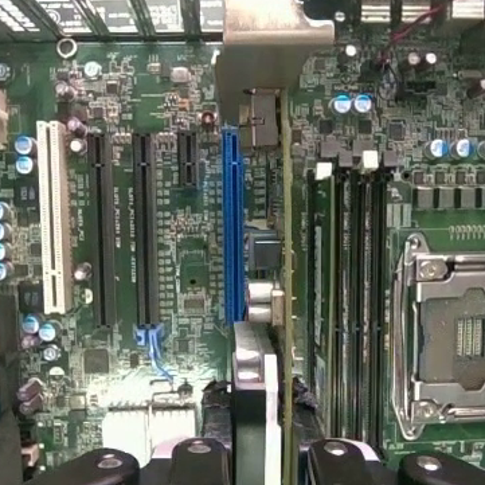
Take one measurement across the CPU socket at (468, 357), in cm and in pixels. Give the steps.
Actual size ≈ 8.3 cm
Endpoints: (468, 254), (468, 421)
Size in pixels = 421 - 254 = 167 px
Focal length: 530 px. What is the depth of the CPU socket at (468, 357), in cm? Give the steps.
Depth = focal length * actual size / size in pixels = 530 * 8.3 / 167 = 26.3 cm
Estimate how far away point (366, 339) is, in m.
0.257
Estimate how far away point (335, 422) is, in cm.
25.8
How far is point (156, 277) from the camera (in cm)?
25.0
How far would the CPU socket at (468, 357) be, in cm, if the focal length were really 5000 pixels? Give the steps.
Depth = focal length * actual size / size in pixels = 5000 * 8.3 / 167 = 248.5 cm
